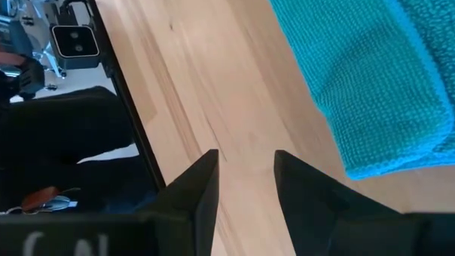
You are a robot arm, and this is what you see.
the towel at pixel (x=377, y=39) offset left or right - Right: 5cm
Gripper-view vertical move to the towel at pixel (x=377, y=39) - Up
